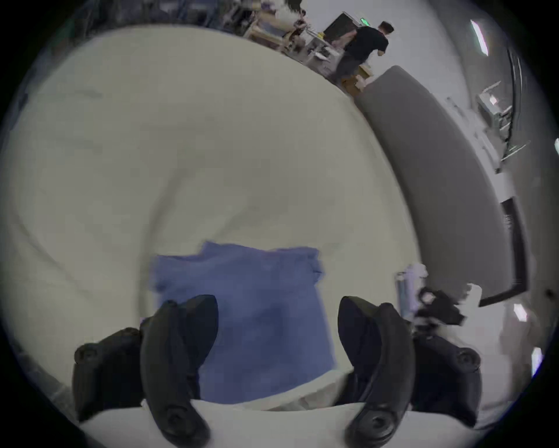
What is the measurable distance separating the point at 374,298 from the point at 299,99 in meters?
0.691

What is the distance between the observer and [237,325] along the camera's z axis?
0.604 feet

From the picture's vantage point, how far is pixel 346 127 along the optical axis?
0.620 meters

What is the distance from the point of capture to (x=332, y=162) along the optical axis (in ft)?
1.438

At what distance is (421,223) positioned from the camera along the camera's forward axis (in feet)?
2.030

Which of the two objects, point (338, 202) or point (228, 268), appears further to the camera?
point (338, 202)

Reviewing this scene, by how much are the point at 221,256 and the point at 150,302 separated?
11.6 centimetres

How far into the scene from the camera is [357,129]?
708 mm

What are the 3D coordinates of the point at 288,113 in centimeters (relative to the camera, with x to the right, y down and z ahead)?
(2.6, -33.3, 42.3)

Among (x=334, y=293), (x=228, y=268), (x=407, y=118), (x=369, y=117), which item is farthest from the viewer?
(x=369, y=117)

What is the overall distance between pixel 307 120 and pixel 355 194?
0.281m

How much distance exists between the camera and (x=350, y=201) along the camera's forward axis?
0.411 metres

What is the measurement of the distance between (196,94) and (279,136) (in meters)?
0.234

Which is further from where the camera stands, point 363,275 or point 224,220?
point 363,275

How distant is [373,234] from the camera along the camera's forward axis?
0.423 metres

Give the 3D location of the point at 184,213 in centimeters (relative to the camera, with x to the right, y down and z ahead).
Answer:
(-13.3, -1.5, 20.8)

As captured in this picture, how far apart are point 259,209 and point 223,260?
10.2 centimetres

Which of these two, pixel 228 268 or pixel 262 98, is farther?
pixel 262 98

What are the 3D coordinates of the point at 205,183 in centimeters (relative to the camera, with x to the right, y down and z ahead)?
(-11.5, -6.4, 23.7)

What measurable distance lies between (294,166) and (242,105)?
0.687 feet

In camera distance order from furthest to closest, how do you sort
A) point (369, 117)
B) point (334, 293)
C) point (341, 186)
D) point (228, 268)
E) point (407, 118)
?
point (369, 117) → point (407, 118) → point (341, 186) → point (334, 293) → point (228, 268)

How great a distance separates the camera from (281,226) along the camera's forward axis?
279 millimetres

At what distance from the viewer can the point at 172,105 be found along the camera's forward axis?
9.44 inches
